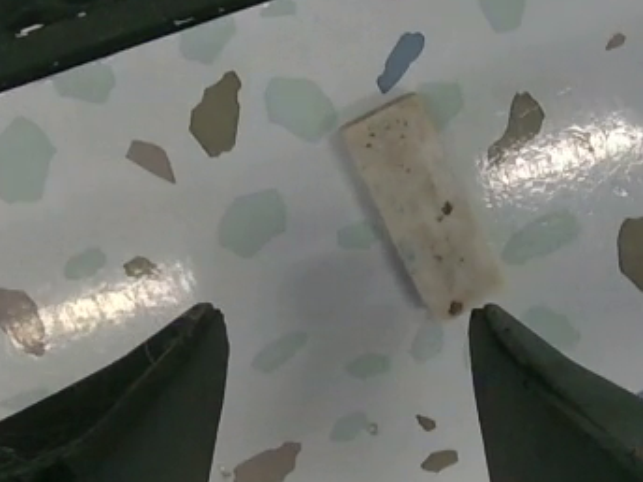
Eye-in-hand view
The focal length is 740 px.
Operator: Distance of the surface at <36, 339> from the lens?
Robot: 19.3cm
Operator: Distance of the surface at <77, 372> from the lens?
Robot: 19.6cm
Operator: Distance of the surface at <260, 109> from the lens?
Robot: 18.0cm
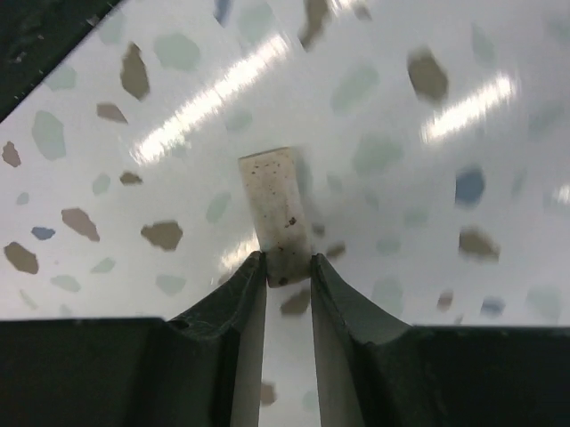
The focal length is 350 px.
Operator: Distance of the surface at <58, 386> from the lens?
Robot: 3.1cm
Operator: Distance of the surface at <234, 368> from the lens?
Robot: 7.0cm
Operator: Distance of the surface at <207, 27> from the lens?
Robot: 13.1cm
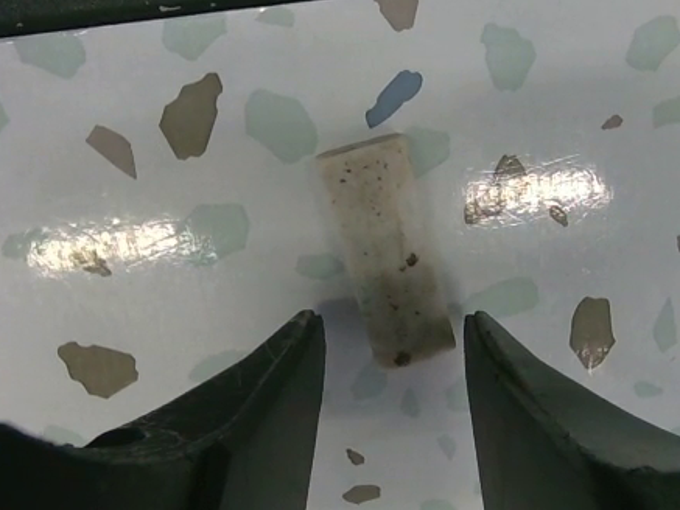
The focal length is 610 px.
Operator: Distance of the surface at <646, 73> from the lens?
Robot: 13.8cm
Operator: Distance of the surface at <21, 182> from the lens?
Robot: 14.8cm
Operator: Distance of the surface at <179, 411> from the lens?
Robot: 8.9cm
